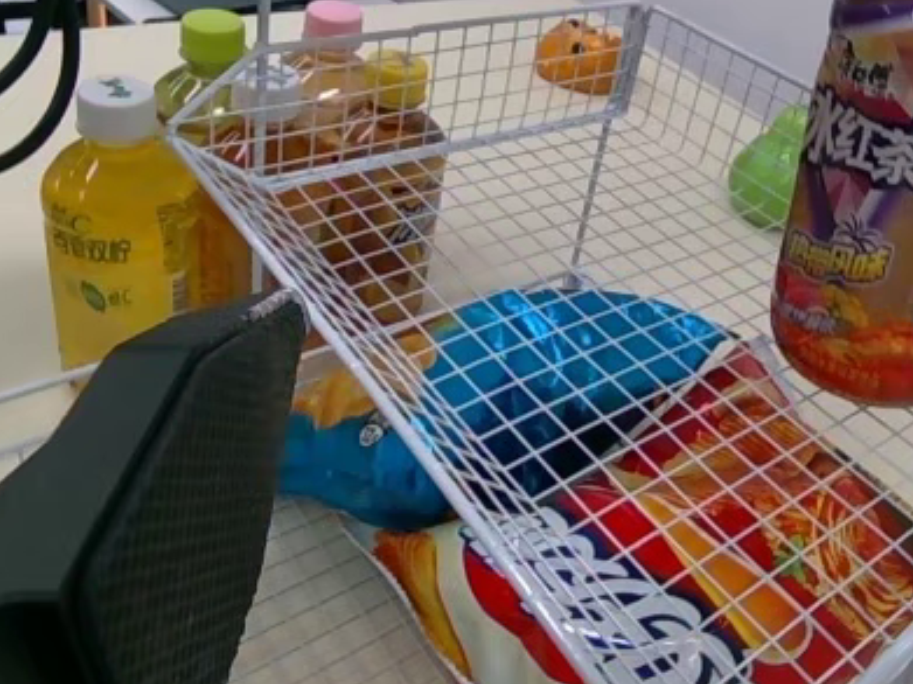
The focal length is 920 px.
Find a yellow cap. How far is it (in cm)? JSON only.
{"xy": [398, 75], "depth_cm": 41.1}
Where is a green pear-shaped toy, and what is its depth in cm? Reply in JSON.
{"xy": [762, 176], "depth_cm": 64.1}
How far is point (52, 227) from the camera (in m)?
0.360
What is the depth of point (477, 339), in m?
0.341
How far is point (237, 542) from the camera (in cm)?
8.1
